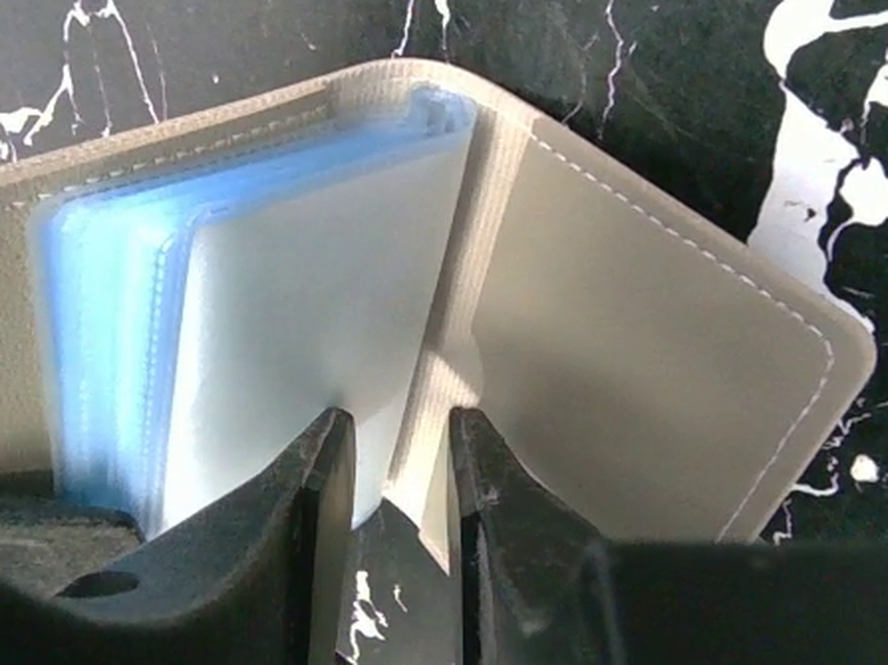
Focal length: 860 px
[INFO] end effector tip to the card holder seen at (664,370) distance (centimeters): 4.8
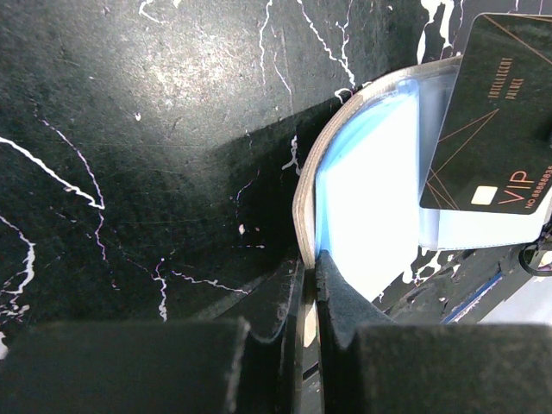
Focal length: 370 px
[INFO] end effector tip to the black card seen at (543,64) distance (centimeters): 10.7
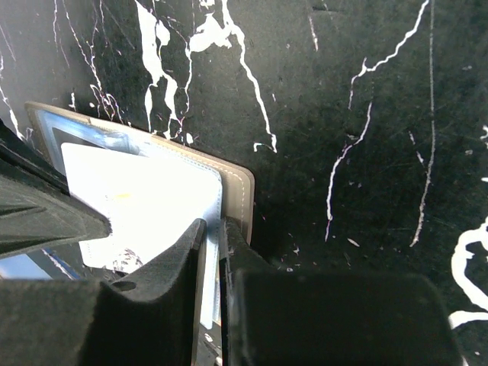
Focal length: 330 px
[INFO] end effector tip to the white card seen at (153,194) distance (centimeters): 3.6
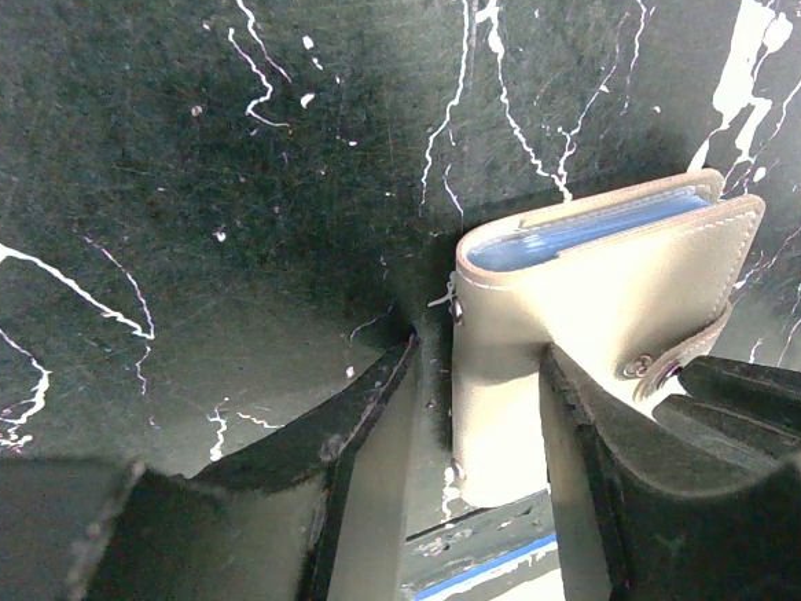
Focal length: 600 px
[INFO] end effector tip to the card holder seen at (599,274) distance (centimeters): 3.8
